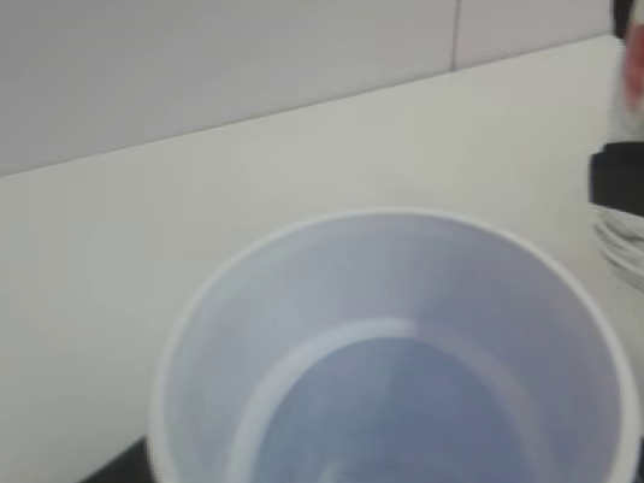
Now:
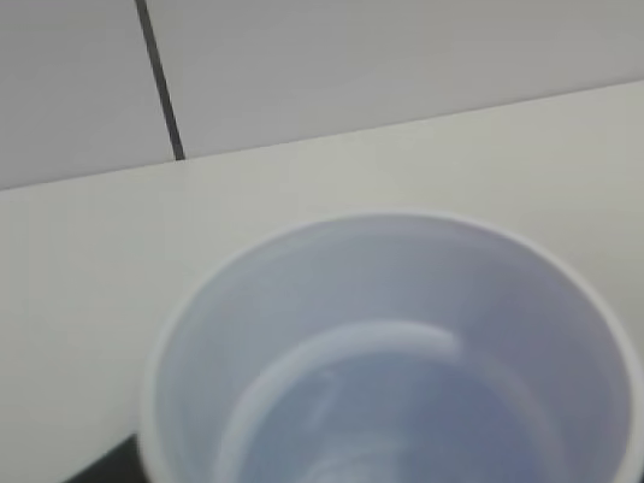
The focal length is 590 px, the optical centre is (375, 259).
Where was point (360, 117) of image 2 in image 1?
[131, 139]
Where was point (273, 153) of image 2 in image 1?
[51, 175]
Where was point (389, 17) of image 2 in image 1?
[142, 59]
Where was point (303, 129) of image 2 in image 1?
[79, 152]
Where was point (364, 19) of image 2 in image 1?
[119, 62]
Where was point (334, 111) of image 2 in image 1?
[105, 136]
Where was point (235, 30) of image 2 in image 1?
out of view
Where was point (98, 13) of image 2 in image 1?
out of view
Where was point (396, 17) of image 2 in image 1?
[149, 59]
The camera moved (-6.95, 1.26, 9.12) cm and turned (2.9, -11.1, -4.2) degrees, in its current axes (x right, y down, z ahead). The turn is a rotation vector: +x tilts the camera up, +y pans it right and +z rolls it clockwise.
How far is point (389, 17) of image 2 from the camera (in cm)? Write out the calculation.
In image 1: (142, 59)
Lens distortion: small
Corrected for the turn = (142, 59) rotated by (-2.9, 11.1, 4.2) degrees = (282, 90)
Disparity in x = 282 − 389 = -107 px
Pixels from centre = 282 − 375 = -93 px
Depth = (focal length × move right − pixels from centre × move ahead) / disparity = (590 × (-6.95) − (-93) × 9.12) / (-107) = (-4100.5 − (-848.16)) / (-107) = -3252.34 / (-107) = 30.4 cm
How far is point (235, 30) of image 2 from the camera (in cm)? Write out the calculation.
In image 1: out of view, so can't triangulate
Estimated depth ≈ 29.1 cm
